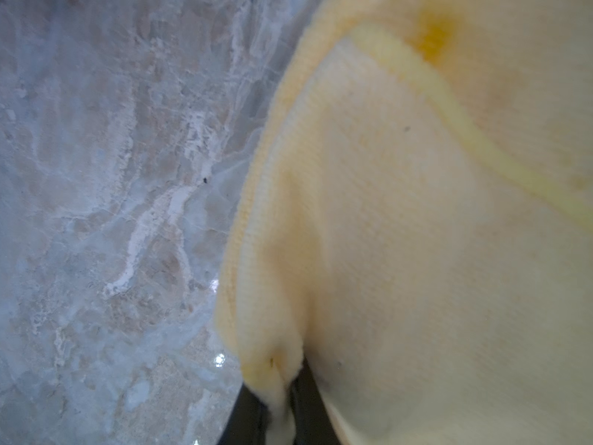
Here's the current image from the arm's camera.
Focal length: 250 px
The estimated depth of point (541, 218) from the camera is 76 mm.
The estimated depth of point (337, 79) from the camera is 73 mm.
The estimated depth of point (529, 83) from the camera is 69 mm.
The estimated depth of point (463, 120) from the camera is 70 mm.
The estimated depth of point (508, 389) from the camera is 88 mm.
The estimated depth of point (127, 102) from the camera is 111 mm.
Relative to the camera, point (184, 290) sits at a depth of 133 mm.
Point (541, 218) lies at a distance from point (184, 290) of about 149 mm.
